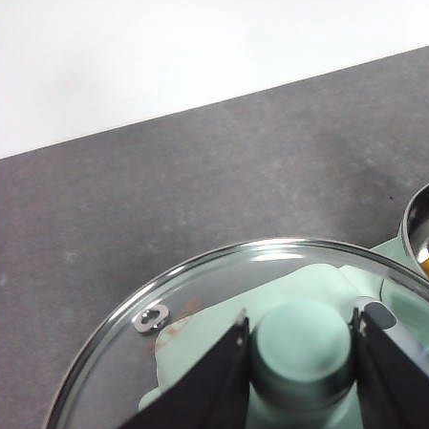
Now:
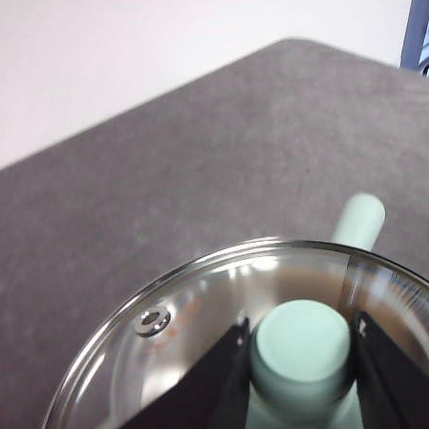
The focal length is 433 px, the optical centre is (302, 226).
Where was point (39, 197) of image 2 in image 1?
[302, 113]
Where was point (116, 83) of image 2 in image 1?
[369, 37]
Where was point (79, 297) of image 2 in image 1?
[326, 188]
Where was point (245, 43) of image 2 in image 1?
out of view
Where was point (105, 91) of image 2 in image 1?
[359, 42]
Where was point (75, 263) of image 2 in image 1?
[324, 165]
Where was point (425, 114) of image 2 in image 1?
out of view
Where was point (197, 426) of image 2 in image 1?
on the gripper
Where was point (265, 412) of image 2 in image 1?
moved
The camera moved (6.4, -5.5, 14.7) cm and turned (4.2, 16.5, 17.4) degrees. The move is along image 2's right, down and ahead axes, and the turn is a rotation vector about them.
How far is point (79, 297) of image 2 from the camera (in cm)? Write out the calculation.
Same point in image 1: (326, 188)
Lens distortion: small
Without the rotation = (326, 188) rotated by (-4.2, -16.5, -17.4) degrees = (193, 233)
Disparity in x = 193 − 79 = 114 px
Pixels from centre = 193 − 302 = -109 px
Depth = (focal length × move right − pixels from centre × move ahead) / disparity = (433 × 6.4 − (-109) × 14.7) / 114 = (2771.2 − (-1602.3)) / 114 = 4373.5 / 114 = 38.4 cm
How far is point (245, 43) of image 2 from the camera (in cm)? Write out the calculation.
Same point in image 1: out of view, so can't triangulate
Estimated depth ≈ 77.2 cm
